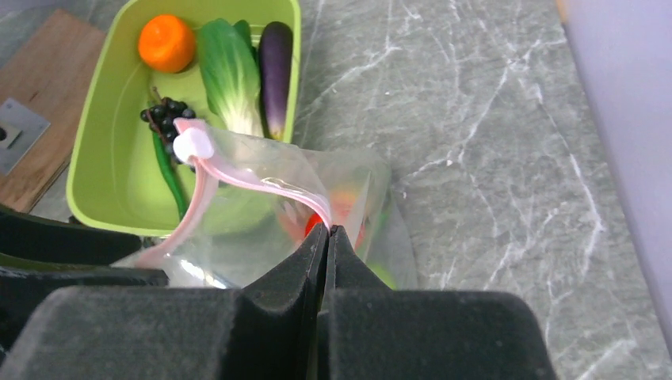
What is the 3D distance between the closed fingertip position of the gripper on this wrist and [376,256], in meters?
0.274

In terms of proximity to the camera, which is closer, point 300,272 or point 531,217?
point 300,272

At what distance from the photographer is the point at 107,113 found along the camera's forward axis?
1.551 ft

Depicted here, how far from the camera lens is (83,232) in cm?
25.3

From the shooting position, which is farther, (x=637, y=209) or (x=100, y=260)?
(x=637, y=209)

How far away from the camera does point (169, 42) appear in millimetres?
494

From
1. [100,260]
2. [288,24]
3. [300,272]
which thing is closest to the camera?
[300,272]

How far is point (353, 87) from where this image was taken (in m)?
0.504

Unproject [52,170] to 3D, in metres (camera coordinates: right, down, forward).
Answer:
(-0.430, -0.026, 0.505)

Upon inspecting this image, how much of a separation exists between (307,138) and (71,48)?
44.1 centimetres

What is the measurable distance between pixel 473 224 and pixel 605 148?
0.667 feet

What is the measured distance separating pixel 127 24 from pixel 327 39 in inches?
11.53

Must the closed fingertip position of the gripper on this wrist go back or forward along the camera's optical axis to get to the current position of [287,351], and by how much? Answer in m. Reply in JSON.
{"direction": "back", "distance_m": 0.094}

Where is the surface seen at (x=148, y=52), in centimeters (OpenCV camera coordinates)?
(-28.2, -19.8, 49.6)

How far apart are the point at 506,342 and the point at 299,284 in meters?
0.058

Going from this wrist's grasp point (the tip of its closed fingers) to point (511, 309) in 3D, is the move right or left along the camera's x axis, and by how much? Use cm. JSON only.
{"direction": "right", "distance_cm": 2.2}

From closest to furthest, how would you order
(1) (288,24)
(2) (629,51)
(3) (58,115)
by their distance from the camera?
(2) (629,51)
(1) (288,24)
(3) (58,115)

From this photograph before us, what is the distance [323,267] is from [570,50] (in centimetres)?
55.2

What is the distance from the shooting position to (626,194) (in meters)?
0.423

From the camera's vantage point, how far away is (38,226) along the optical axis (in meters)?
0.234

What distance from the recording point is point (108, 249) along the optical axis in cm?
26.7

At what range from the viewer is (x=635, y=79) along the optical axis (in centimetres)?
39.4

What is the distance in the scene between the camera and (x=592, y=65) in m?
0.463

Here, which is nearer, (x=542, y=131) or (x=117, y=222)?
(x=117, y=222)

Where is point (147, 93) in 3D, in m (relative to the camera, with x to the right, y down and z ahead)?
(-0.302, -0.147, 0.531)

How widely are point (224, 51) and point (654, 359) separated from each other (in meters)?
0.621

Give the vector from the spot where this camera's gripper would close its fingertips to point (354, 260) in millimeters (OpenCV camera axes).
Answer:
(9, 2, -50)
